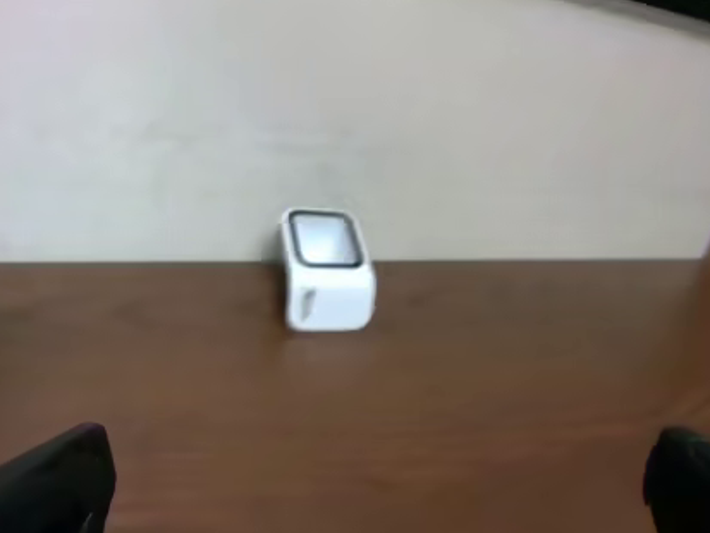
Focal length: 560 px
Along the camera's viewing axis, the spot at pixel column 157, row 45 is 53.4 centimeters out.
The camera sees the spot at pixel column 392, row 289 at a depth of 69.1 centimeters.
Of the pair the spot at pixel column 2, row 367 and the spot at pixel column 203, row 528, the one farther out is the spot at pixel column 2, row 367.
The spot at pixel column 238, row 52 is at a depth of 56.4 centimeters.
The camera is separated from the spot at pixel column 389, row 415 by 48.5 centimeters.
